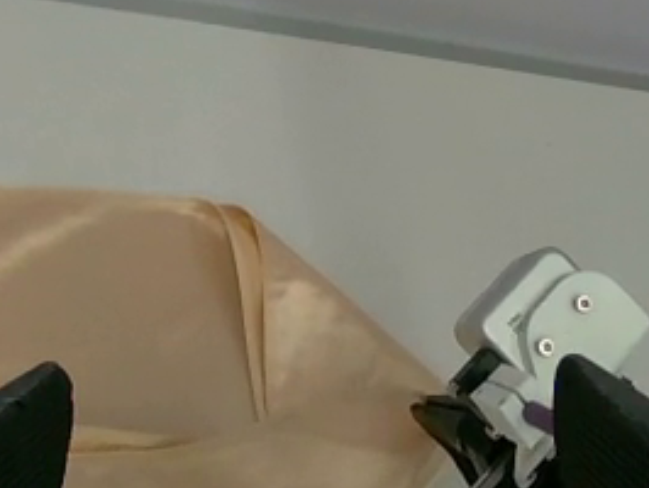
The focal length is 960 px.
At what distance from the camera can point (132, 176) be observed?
63.2 centimetres

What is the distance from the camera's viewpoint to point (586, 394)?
13.4 cm

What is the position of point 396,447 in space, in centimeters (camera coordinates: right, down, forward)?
(4.4, 12.7, 59.3)

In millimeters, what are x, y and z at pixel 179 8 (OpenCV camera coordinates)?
(-111, -180, 732)

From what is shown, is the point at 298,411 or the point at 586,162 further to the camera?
the point at 586,162

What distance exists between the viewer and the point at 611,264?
760mm

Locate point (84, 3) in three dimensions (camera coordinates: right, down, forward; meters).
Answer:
(-0.175, -0.175, 0.694)

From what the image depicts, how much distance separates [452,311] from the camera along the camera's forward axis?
0.675m

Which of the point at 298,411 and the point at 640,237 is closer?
the point at 298,411

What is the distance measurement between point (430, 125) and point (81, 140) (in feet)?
0.912

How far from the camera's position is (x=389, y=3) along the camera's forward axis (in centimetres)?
78.9

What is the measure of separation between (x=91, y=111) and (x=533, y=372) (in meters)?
0.436

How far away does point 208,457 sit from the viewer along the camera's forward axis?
55.2 centimetres

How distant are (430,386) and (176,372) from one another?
17.0cm

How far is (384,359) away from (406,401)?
30 millimetres

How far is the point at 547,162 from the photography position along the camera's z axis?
0.791 m

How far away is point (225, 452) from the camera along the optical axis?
0.557 metres

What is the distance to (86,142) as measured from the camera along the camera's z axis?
0.632 meters

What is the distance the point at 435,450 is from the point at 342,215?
0.585 ft

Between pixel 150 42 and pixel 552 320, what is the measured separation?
0.476 m
